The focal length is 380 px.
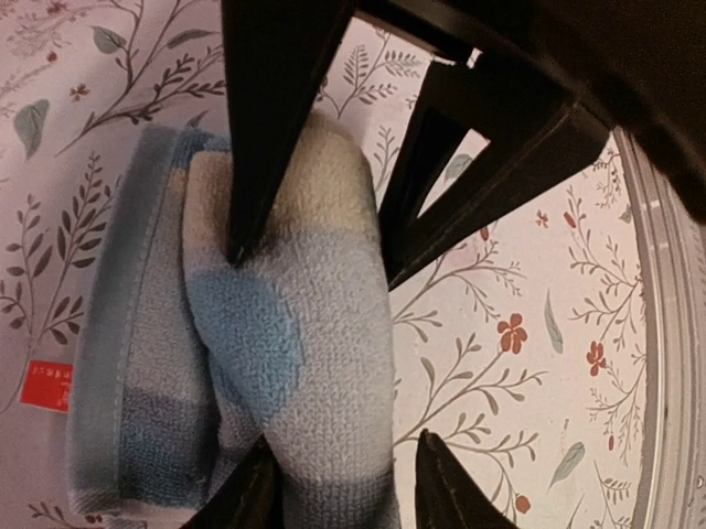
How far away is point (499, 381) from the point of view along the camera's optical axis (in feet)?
0.470

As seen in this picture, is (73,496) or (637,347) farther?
(637,347)

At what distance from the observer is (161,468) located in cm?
8.4

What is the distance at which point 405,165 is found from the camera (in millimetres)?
117

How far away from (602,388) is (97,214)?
24.7cm

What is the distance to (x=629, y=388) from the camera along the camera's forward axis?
0.167 metres

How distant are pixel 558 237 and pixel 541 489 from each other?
12.9 cm

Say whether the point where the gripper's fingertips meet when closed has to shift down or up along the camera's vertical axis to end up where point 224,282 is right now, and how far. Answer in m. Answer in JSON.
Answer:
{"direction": "up", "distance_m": 0.046}

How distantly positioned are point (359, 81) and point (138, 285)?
0.464ft

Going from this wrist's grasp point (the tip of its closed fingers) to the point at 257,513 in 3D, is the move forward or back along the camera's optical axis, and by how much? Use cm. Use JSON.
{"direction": "back", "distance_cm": 2.9}

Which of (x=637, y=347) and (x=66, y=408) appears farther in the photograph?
(x=637, y=347)

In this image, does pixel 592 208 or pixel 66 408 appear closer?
pixel 66 408

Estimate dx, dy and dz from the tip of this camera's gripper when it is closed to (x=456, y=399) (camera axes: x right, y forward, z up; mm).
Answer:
(41, 42, -3)

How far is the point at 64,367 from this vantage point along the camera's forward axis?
0.096 metres

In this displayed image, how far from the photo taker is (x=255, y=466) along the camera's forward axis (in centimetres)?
7.3

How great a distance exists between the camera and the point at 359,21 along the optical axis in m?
0.196

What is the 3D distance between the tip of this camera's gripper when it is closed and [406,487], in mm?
44

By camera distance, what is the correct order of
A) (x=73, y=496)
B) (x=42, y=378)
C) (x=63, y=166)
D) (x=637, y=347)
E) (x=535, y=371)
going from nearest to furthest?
(x=73, y=496) < (x=42, y=378) < (x=63, y=166) < (x=535, y=371) < (x=637, y=347)

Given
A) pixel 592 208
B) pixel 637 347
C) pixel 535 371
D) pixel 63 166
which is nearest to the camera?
pixel 63 166

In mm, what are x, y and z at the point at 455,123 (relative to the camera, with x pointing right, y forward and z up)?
(35, 117, 45)

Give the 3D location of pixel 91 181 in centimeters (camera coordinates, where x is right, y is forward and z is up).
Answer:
(-10.0, 12.0, 3.0)

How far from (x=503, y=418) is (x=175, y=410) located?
0.407ft

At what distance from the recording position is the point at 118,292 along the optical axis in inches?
3.83

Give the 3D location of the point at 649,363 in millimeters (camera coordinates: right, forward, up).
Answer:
(189, 180, -66)

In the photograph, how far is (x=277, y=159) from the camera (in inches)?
2.83

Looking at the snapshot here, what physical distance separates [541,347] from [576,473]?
6.9 centimetres

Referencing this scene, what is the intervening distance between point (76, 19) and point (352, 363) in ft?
0.739
